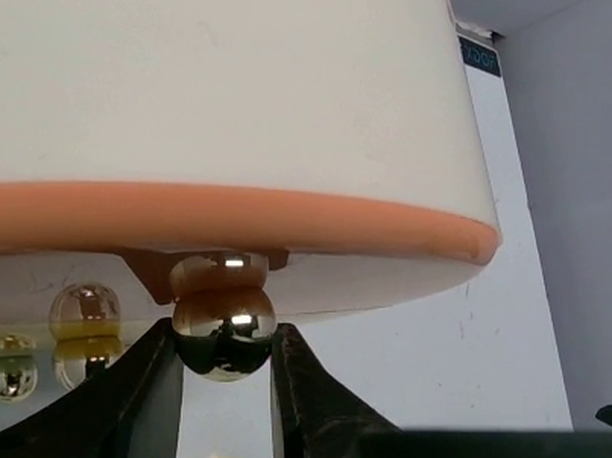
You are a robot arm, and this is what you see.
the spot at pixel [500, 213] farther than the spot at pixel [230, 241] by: 23 inches
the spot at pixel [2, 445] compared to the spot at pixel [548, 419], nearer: the spot at pixel [2, 445]
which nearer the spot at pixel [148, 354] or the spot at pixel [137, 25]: the spot at pixel [137, 25]
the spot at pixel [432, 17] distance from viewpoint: 5 inches
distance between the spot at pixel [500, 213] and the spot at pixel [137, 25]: 25 inches
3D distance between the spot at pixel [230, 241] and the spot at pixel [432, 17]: 3 inches
